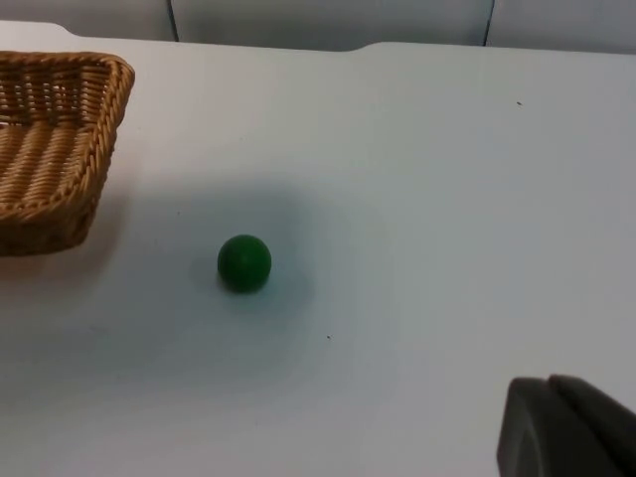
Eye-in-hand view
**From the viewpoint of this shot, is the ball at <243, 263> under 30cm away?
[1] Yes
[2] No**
[2] No

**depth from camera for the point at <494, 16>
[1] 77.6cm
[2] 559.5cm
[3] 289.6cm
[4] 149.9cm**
[1] 77.6cm

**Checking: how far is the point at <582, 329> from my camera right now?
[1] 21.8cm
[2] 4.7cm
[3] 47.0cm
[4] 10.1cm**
[3] 47.0cm

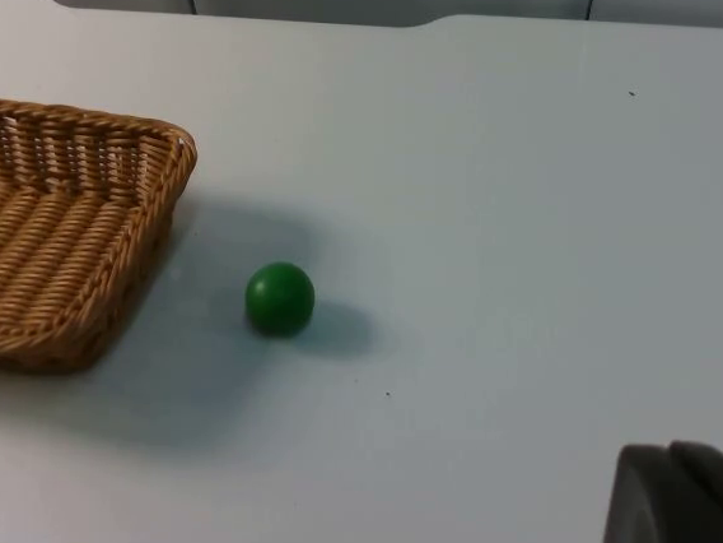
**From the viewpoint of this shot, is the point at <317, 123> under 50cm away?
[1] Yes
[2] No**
[2] No

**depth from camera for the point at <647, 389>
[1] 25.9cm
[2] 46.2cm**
[2] 46.2cm

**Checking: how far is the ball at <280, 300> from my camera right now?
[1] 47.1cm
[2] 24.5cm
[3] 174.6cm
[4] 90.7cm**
[1] 47.1cm

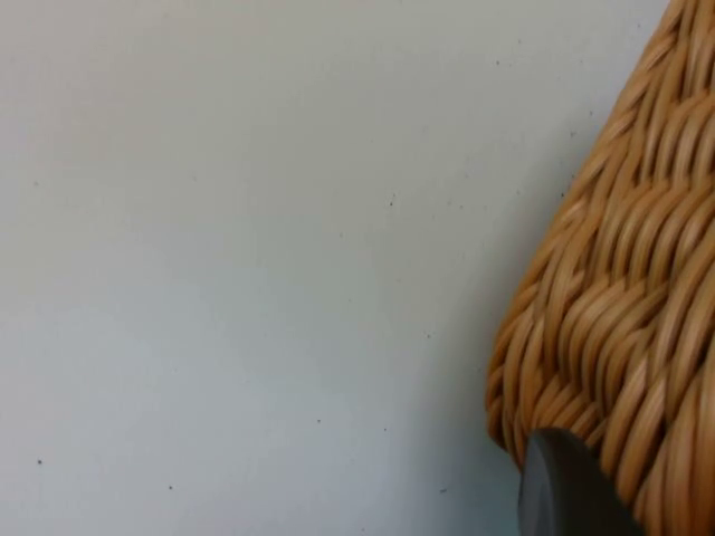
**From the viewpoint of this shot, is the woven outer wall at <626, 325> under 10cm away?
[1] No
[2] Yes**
[1] No

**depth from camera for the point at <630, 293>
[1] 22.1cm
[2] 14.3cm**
[2] 14.3cm

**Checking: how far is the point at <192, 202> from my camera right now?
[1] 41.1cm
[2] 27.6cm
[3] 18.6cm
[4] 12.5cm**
[3] 18.6cm

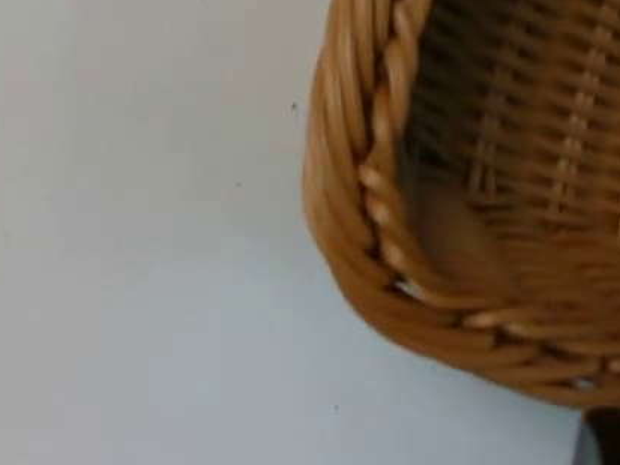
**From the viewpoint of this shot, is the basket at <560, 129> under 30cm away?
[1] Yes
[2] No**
[1] Yes

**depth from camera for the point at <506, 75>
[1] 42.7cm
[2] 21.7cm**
[2] 21.7cm

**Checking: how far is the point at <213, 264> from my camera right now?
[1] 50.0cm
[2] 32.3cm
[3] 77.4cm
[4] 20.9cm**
[4] 20.9cm

